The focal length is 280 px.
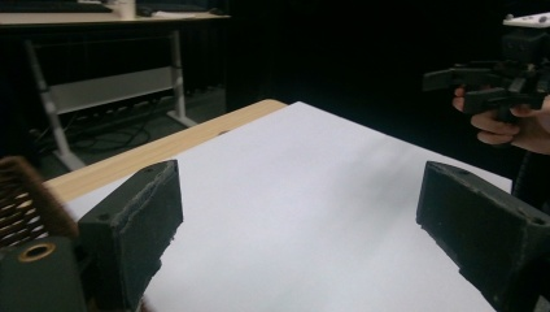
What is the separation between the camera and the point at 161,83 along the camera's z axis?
6.239 ft

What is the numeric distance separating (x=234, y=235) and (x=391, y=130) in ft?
2.751

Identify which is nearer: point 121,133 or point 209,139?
point 209,139

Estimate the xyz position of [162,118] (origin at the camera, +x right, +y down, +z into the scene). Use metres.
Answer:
(-0.837, -0.278, 2.094)

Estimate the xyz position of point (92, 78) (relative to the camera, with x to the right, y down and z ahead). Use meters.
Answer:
(-1.162, -0.494, 1.779)

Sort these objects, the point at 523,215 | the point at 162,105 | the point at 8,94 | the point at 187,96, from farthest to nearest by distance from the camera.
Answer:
the point at 187,96
the point at 162,105
the point at 8,94
the point at 523,215

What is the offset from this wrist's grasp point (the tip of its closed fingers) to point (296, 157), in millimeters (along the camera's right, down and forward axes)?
(31, -4, 428)

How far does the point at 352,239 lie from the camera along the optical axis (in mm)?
386

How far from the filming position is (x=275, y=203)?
0.430 m

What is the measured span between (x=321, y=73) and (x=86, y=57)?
1.452m

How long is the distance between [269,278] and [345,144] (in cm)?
36.2

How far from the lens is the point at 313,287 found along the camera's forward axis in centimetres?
31.9

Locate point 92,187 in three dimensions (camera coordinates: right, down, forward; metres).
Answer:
(-0.283, 0.049, 0.433)

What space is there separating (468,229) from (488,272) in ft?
0.037

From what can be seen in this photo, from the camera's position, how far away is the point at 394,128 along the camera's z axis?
1016 mm

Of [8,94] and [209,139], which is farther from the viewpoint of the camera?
[8,94]

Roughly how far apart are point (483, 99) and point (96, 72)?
206.2 centimetres

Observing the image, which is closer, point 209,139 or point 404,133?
point 209,139

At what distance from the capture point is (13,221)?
0.927ft

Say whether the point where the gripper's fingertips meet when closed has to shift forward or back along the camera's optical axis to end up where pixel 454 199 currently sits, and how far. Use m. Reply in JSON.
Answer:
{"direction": "back", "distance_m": 0.030}

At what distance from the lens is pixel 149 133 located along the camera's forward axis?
1915 mm

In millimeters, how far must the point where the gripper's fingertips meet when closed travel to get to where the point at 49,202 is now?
230

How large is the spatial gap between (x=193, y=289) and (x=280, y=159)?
0.286m

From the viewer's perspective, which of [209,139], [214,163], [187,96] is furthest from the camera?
[187,96]

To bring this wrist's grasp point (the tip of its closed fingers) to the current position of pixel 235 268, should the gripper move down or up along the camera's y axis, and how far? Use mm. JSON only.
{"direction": "down", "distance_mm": 124}

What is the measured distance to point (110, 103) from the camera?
2.048 meters

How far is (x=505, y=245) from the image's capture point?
0.222ft
